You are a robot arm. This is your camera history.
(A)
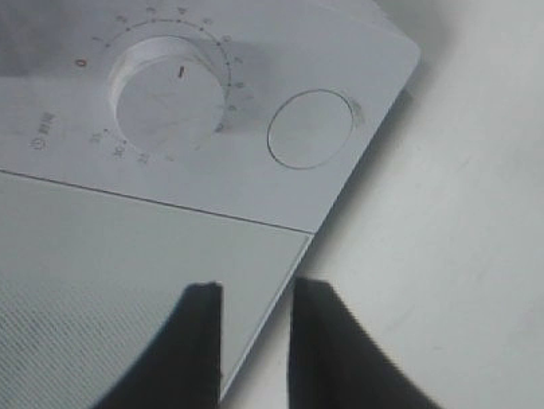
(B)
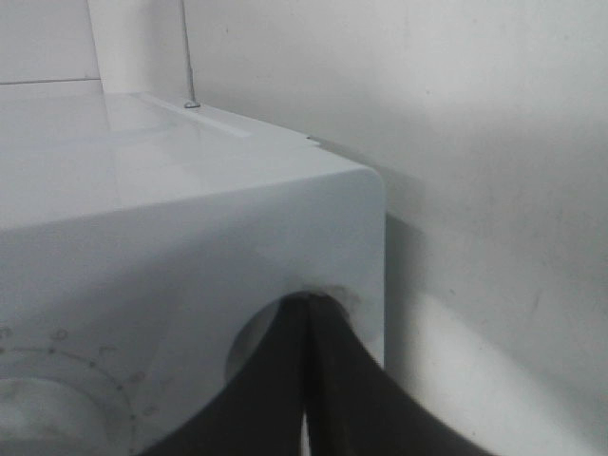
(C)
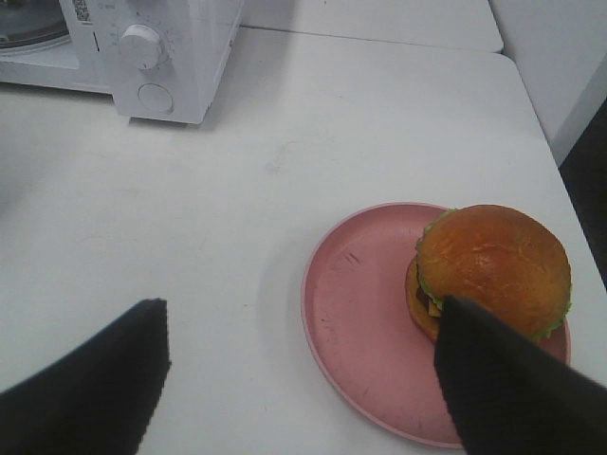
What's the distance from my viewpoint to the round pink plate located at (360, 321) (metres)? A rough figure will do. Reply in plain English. Looks like 0.39 m.
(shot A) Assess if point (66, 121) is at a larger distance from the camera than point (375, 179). No.
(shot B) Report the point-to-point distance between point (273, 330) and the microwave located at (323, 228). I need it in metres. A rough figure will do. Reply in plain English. That's roughly 0.03 m.
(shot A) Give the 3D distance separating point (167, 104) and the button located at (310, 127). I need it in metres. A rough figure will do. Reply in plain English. Estimated: 0.07 m.
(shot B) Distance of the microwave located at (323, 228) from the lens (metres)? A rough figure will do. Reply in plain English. About 0.12 m from the camera.
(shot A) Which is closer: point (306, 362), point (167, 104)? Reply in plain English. point (306, 362)
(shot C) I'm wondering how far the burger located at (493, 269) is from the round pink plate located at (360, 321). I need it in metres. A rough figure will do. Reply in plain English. ~0.12 m
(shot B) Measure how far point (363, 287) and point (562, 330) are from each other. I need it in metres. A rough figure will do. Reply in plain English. Roughly 0.05 m.
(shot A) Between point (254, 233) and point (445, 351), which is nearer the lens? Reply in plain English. Point (445, 351).
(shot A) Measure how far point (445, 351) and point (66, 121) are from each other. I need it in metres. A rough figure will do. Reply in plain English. 0.15 m or so.
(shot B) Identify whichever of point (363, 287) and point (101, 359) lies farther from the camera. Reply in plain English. That's point (363, 287).
